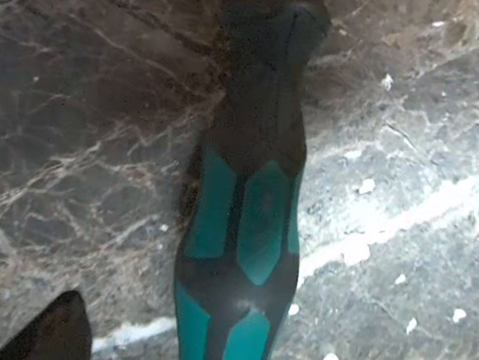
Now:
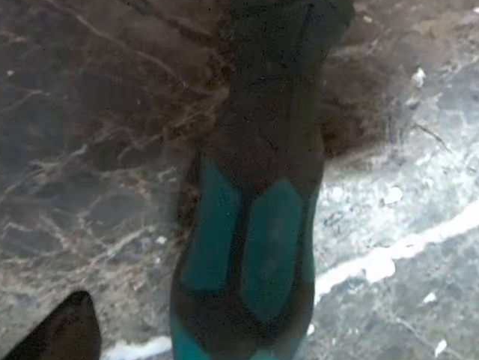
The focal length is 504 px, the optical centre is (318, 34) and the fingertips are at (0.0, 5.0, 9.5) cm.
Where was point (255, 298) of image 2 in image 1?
[249, 265]
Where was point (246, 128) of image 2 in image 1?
[240, 121]
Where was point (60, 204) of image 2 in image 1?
[75, 195]
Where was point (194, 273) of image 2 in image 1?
[196, 245]
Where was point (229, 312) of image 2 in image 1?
[227, 277]
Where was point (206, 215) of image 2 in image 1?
[206, 195]
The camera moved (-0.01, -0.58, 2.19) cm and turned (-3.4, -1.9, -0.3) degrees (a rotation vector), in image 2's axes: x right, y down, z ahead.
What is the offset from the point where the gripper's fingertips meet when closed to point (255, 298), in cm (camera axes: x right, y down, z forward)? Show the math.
In image 1: (249, 265)
Lens distortion: small
With the camera's turn undone = (249, 265) rotated by (3.4, 1.9, 0.3) degrees = (266, 229)
Disparity in y = 229 - 298 = -69 px
Pixels from centre = 229 - 34 = 195 px
Depth = (focal length · move down - pixels from centre · move ahead) / disparity = (504 · (-0.58) - 195 · 2.19) / (-69) = (-292.32 - 427.05) / (-69) = -719.37 / (-69) = 10.4 cm
Right of the camera ≈ -1.3 cm
Down from the camera ≈ 5.1 cm
From the fingertips = (right, down, depth) - fingertips = (-1.3, 5.1, 10.4) - (0.0, 5.0, 9.5) = (-1.3, 0.1, 0.9) cm
Between the fingers? maybe
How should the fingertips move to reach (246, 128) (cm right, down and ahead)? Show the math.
In image 1: (240, 121)
Lens distortion: small
With the camera's turn undone = (240, 121) rotated by (3.4, 1.9, 0.3) degrees = (257, 90)
Disparity in y = 90 - 128 = -38 px
Pixels from centre = 90 - 34 = 56 px
Depth = (focal length · move down - pixels from centre · move ahead) / disparity = (504 · (-0.58) - 56 · 2.19) / (-38) = (-292.32 - 122.64) / (-38) = -414.96 / (-38) = 10.9 cm
Right of the camera = (x - centre x) · depth / focal length = (246 - 318) · 10.9 / 504 = -1.6 cm
Down from the camera = (y - centre y) · depth / focal length = (128 - 34) · 10.9 / 504 = 2.0 cm
From the fingertips = (right, down, depth) - fingertips = (-1.6, 2.0, 10.9) - (0.0, 5.0, 9.5) = (-1.6, -3.0, 1.4) cm
Between the fingers? no
